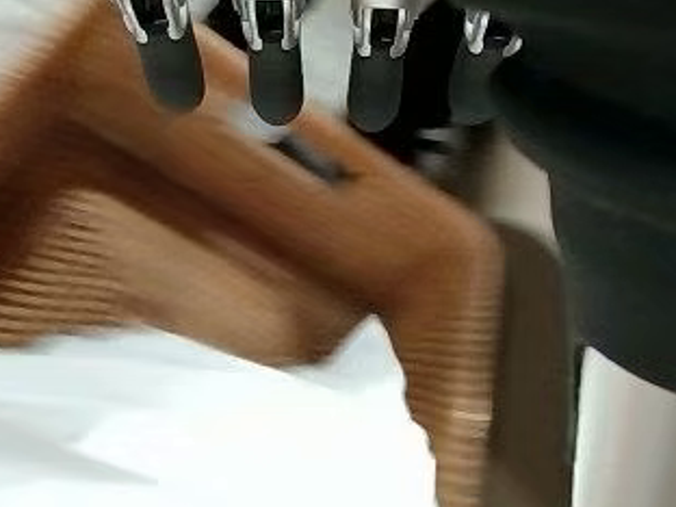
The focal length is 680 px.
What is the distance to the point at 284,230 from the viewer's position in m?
0.453

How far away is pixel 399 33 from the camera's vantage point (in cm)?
17.2

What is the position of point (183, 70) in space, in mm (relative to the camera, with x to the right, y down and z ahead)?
(-40, -47, 171)

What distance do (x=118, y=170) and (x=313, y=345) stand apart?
17.1cm

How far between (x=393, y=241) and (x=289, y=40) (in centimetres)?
26.9

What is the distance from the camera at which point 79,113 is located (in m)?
0.423

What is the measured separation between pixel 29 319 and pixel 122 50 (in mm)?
164

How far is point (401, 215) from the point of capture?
16.75 inches

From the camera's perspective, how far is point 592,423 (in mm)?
92

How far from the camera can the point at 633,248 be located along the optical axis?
0.071 metres

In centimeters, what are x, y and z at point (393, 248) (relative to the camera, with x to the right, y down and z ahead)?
(3.6, -0.4, 44.1)

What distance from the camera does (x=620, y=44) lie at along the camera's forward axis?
59 mm

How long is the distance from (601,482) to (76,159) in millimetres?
387

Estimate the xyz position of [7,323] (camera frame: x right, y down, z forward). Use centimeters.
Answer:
(-17.0, 3.6, 34.3)

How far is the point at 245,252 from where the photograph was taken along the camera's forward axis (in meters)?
0.455

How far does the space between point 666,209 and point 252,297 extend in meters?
0.394

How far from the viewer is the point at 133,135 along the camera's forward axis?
42.6 centimetres

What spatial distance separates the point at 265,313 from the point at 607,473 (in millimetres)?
363
